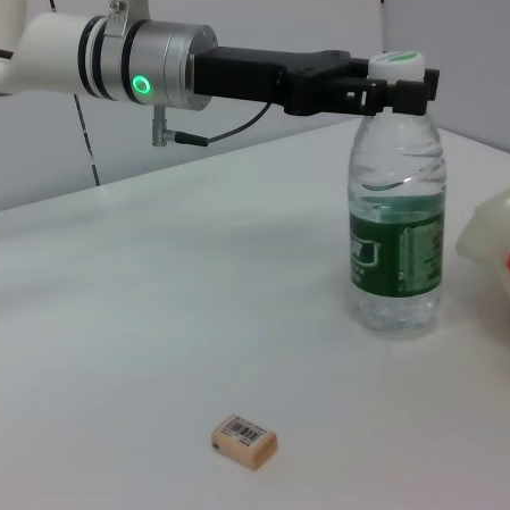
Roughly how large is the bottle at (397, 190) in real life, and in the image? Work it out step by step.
Physical size ≈ 14.9 cm
Edge pixels: (397, 114), (397, 331)
Size in the image = 331 - 114 = 217 px
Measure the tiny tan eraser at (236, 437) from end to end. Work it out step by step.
Physical size ≈ 3.5 cm
Edge pixels: (217, 427), (271, 455)
Size in the image = √((271 - 217)² + (455 - 427)²) = 61 px
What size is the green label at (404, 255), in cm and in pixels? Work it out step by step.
Physical size ≈ 5.7 cm
Edge pixels: (351, 256), (441, 255)
Size in the image = √((441 - 351)² + (256 - 255)²) = 90 px
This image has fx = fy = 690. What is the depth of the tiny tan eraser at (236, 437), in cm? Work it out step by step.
Distance from the camera = focal length · physical size / size in the image = 690 · 3.5 / 61 = 39.6 cm
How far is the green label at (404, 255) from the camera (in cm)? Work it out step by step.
Distance from the camera = focal length · physical size / size in the image = 690 · 5.7 / 90 = 43.7 cm
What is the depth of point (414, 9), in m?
0.83
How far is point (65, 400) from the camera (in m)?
0.47
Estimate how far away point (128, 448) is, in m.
0.41
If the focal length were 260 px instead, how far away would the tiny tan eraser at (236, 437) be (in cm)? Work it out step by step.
Distance from the camera = focal length · physical size / size in the image = 260 · 3.5 / 61 = 14.9 cm
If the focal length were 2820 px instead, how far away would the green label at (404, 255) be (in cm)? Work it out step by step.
Distance from the camera = focal length · physical size / size in the image = 2820 · 5.7 / 90 = 178.6 cm
